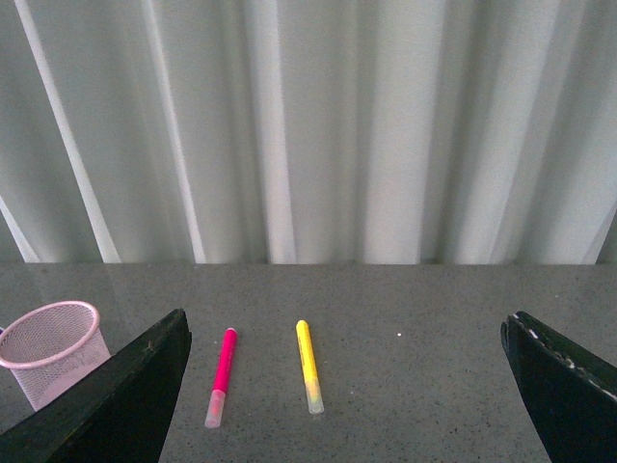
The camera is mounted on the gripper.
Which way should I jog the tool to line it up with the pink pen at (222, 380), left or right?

left

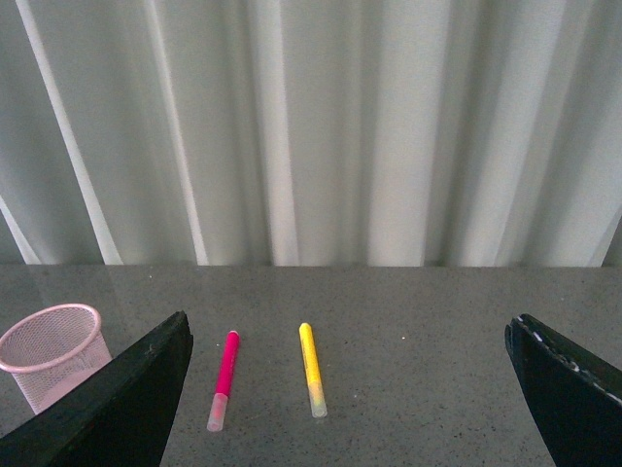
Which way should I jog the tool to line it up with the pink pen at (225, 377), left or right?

left

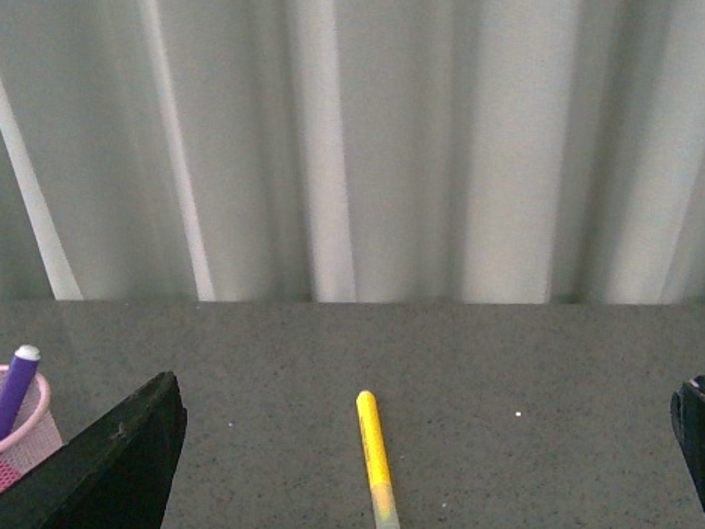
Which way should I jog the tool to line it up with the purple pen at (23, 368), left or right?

left

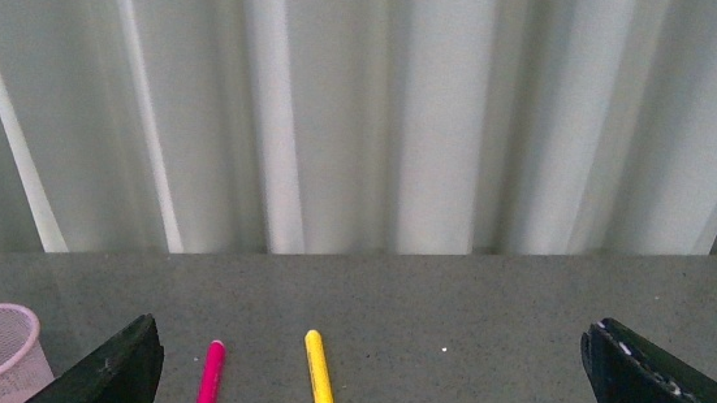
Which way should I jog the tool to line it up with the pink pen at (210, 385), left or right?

left

